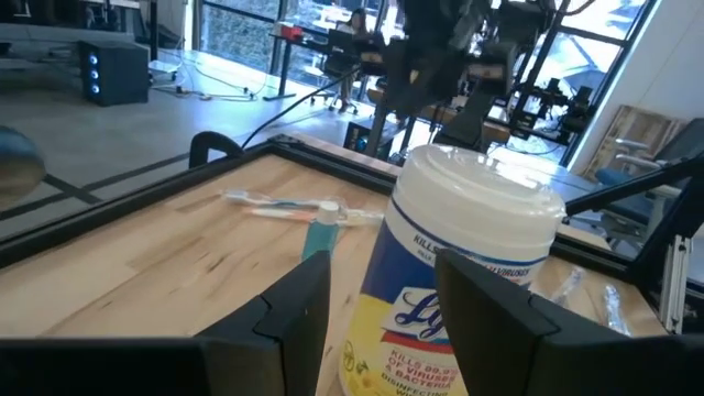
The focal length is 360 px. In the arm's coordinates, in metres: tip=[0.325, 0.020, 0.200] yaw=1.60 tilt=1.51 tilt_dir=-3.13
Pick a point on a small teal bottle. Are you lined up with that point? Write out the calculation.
Small teal bottle: pixel (321, 238)
Where the gripper would land if lowered straight down: below the image
Gap right in the image ≈ -0.013 m
Gap up in the image ≈ 0.266 m
Image right, in the arm's axes = (cos(yaw), sin(yaw)) = (cos(1.60), sin(1.60)) = (-0.029, 1.000)
Image up, in the arm's axes = (-sin(yaw), cos(yaw)) = (-1.000, -0.029)
Move = gap right × image right + gap up × image up = -0.013 × (-0.029, 1.000) + 0.266 × (-1.000, -0.029) = (-0.266, -0.021) m
New position = tip + move = (0.325, 0.020) + (-0.266, -0.021) = (0.059, -0.001) m
Length of the move = √((-0.266)² + (-0.021)²) = 0.267 m
Lined up (within 0.02 m)? 0.267 ≥ 0.02, so no
